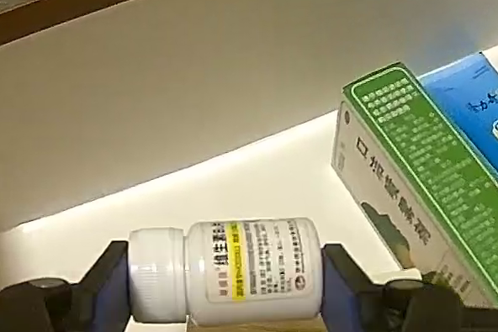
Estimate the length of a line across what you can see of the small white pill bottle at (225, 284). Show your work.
True span ≈ 2.5 cm
Edge pixels: (222, 221), (228, 323)
Span in pixels = √((228 - 222)² + (323 - 221)²) = 102 px
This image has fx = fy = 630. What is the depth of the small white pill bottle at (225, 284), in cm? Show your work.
Distance from the camera = focal length · true span / span in pixels = 630 · 2.5 / 102 = 15.4 cm
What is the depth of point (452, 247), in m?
0.197
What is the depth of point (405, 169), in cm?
21.4
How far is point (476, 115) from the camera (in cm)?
28.6
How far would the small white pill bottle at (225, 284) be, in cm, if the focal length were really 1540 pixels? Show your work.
Distance from the camera = focal length · true span / span in pixels = 1540 · 2.5 / 102 = 37.7 cm
